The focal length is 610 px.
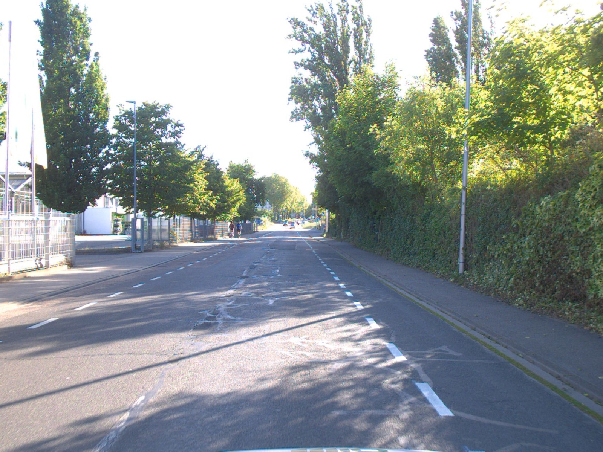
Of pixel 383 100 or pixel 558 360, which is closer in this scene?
pixel 558 360

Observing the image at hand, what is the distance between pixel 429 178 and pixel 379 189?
8.05 m

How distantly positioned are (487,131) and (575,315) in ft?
12.6

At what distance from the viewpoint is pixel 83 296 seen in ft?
43.4

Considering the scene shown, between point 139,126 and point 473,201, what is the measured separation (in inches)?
952

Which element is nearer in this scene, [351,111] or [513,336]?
[513,336]

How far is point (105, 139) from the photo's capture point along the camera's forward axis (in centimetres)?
3143

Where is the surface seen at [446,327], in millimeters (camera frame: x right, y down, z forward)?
(2204, 1470, 9275)

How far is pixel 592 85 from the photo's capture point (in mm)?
7910

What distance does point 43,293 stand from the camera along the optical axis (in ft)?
44.4

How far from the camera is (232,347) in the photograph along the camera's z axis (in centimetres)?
762

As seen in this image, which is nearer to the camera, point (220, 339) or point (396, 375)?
point (396, 375)

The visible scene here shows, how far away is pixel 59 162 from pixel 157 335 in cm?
2441

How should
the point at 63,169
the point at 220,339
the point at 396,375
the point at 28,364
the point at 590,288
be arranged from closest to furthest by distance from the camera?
the point at 396,375 → the point at 28,364 → the point at 220,339 → the point at 590,288 → the point at 63,169

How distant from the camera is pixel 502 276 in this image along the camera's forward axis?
517 inches

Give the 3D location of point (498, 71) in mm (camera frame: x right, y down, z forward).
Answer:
(3978, -2983, 12267)

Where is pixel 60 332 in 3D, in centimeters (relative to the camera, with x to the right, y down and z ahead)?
(-341, 144, 863)

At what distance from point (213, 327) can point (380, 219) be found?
81.4 feet

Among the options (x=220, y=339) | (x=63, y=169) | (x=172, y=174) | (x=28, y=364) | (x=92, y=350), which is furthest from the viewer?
(x=172, y=174)

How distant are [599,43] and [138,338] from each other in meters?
6.36

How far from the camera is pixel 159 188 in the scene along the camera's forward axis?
1407 inches

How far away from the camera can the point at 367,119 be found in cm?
2960

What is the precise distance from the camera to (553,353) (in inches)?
282
